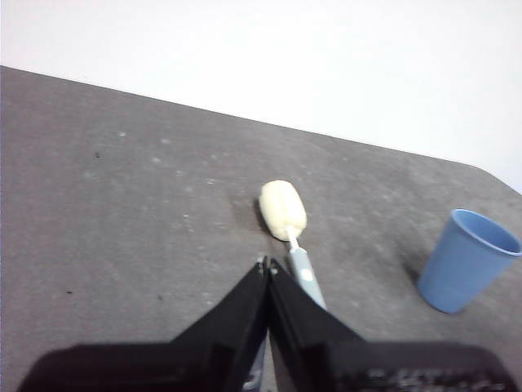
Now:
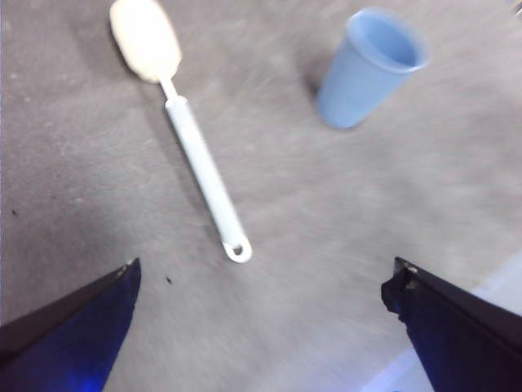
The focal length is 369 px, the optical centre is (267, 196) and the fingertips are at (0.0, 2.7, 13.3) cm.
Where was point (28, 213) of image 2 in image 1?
[169, 301]
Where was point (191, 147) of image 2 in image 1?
[307, 285]
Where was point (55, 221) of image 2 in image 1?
[188, 313]
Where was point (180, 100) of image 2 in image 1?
[302, 250]
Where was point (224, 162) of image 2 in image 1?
[331, 308]
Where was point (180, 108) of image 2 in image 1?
[301, 255]
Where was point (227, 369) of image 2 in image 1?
out of view
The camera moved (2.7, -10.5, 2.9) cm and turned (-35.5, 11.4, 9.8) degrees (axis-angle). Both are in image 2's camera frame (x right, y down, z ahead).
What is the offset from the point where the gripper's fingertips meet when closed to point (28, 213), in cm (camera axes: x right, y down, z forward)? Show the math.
In image 1: (169, 301)
Lens distortion: small
With the camera's turn undone = (169, 301) rotated by (35.5, -11.4, -9.8) degrees = (83, 88)
Disparity in y = 88 - 213 = -125 px
Pixels from centre = 88 - 196 = -108 px
Depth = (focal length * move down - pixels from centre * move ahead) / disparity = (369 * (-10.5) - (-108) * 2.9) / (-125) = (-3874.5 - (-313.2)) / (-125) = -3561.3 / (-125) = 28.5 cm
Right of the camera ~ -18.3 cm
Down from the camera ~ 1.3 cm
Offset = (right, down, depth) - fingertips = (-18.3, 1.3, 28.5) - (0.0, 2.7, 13.3) = (-18.3, -1.4, 15.2) cm
If I closed now, would that point be between the fingertips? no
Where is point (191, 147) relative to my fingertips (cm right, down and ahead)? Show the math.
In image 1: (307, 285)
Lens distortion: small
With the camera's turn undone = (307, 285) rotated by (35.5, -11.4, -9.8) degrees = (226, 46)
Disparity in y = 46 - 147 = -101 px
Pixels from centre = 46 - 196 = -150 px
Depth = (focal length * move down - pixels from centre * move ahead) / disparity = (369 * (-10.5) - (-150) * 2.9) / (-101) = (-3874.5 - (-435)) / (-101) = -3439.5 / (-101) = 34.1 cm
Right of the camera = (x - centre x) * depth / focal length = (191 - 267) * 34.1 / 369 = -7.0 cm
Down from the camera = (y - centre y) * depth / focal length = (147 - 196) * 34.1 / 369 = -4.5 cm
Offset = (right, down, depth) - fingertips = (-7.0, -4.5, 34.1) - (0.0, 2.7, 13.3) = (-7.0, -7.2, 20.8) cm
If I closed now, would that point be between the fingertips? no
